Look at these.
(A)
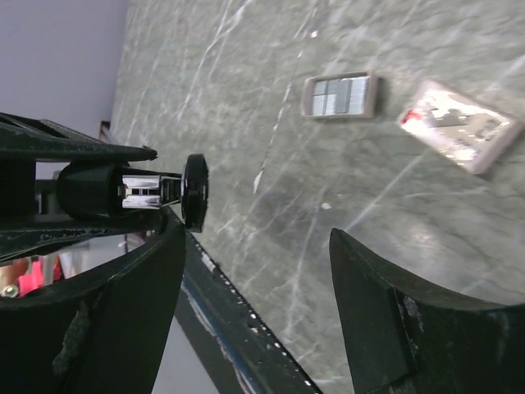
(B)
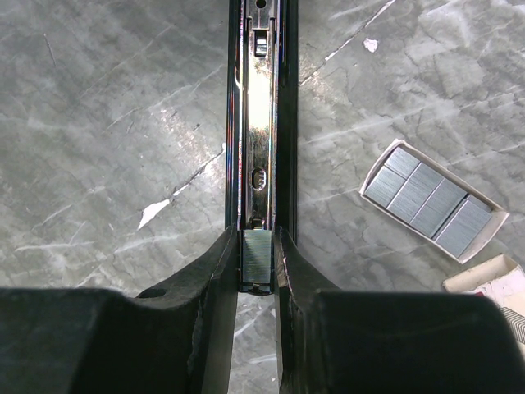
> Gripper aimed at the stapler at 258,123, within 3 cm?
Nope
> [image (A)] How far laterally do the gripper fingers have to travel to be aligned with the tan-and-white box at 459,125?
10.6 cm to the right
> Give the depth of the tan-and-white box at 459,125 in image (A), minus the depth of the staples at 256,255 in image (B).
3.5 cm
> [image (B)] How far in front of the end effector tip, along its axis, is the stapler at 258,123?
2.6 cm
